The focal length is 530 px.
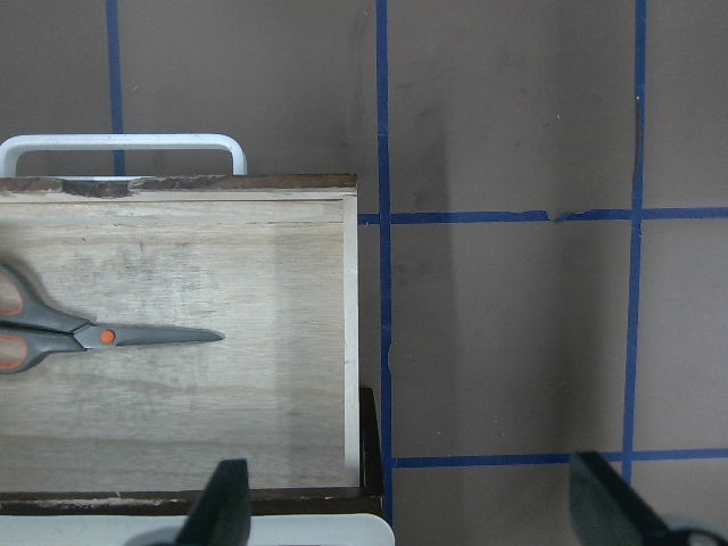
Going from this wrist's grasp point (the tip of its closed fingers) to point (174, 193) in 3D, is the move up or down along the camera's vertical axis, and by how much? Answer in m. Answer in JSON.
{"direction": "up", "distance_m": 0.107}

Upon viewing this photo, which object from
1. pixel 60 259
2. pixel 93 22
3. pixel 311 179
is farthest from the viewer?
pixel 93 22

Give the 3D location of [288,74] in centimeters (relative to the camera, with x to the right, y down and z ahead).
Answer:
(-7.5, -17.9, 48.1)

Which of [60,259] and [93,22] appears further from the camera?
[93,22]

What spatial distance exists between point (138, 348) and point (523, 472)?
14.88 inches

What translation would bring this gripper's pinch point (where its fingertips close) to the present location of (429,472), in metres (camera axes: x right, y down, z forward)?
(0.047, 0.140, 0.359)

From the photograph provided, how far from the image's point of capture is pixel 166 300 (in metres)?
0.386

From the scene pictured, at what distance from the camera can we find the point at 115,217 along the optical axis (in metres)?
0.362

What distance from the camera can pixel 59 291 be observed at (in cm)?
38.4

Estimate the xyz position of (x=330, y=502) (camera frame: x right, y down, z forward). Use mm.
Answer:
(-23, 133, 300)

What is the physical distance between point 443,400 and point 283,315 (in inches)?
8.19

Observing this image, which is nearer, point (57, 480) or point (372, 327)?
point (57, 480)

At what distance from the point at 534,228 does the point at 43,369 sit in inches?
16.77

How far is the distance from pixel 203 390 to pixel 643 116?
456 mm

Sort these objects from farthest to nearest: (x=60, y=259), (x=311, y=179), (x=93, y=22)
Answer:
(x=93, y=22) → (x=60, y=259) → (x=311, y=179)

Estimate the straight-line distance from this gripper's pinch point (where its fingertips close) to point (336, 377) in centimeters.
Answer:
22.8

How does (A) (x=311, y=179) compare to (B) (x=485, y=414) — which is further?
(B) (x=485, y=414)

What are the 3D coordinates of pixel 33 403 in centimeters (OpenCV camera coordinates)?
(-24.7, 9.8, 38.3)

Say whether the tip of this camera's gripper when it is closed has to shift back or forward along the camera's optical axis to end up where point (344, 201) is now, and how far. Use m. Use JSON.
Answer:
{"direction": "forward", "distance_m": 0.185}

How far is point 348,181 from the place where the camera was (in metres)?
0.329

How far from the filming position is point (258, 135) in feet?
1.596

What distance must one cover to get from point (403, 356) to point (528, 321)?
0.411 feet

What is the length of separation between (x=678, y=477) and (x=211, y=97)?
0.586 m

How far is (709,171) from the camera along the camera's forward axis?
497 millimetres

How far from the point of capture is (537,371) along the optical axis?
0.512 m

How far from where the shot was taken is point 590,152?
19.43 inches

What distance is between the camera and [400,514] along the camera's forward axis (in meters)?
0.521
